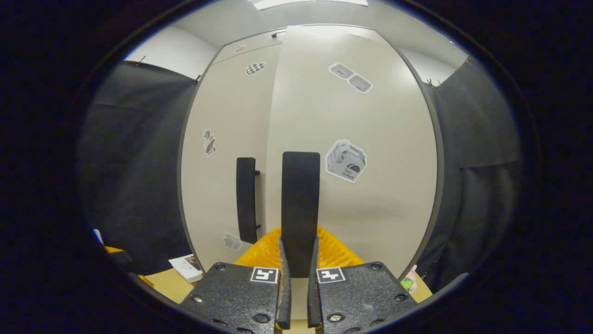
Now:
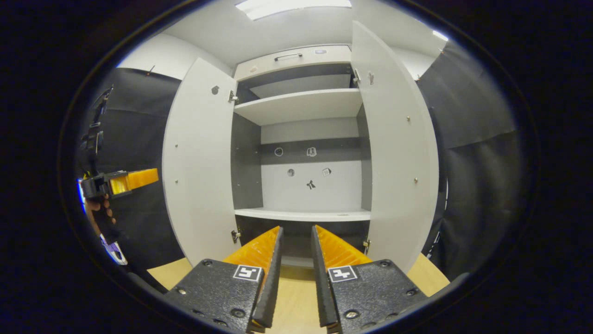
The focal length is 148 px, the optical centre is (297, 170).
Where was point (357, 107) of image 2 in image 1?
hidden
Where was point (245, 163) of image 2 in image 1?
hidden
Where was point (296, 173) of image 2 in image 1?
hidden
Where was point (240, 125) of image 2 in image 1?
hidden
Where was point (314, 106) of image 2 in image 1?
hidden
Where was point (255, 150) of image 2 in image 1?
hidden
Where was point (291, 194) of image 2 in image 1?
hidden
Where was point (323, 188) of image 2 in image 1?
hidden
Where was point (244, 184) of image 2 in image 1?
hidden
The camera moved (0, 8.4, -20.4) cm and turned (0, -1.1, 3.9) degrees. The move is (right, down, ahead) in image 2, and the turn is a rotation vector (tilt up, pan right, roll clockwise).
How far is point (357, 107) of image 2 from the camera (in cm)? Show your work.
Same point in image 1: hidden, so can't triangulate
Estimated depth: about 51.2 cm
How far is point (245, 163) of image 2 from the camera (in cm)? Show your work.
Same point in image 1: hidden, so can't triangulate
Estimated depth: about 61.4 cm
